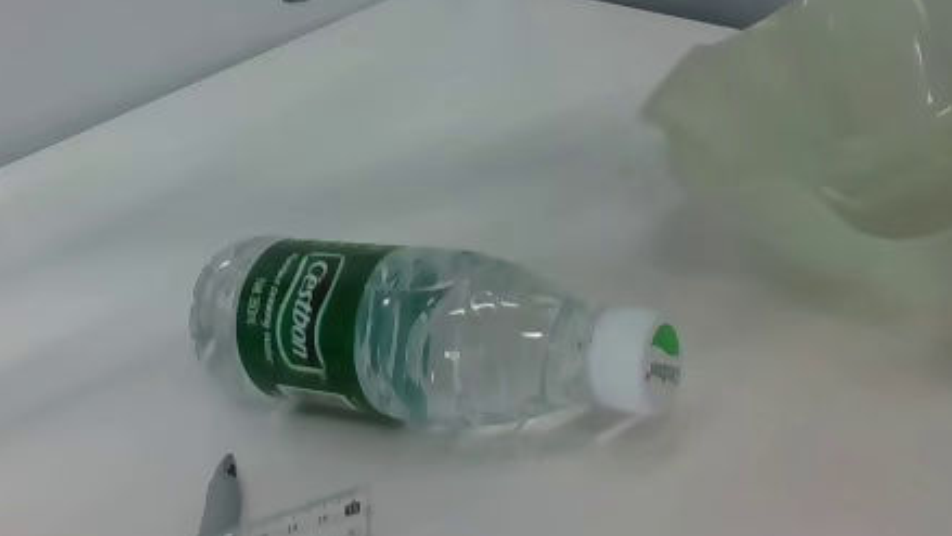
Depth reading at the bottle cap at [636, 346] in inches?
about 15.3 inches
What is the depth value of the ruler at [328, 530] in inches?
about 16.4 inches
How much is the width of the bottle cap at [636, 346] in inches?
about 1.1 inches
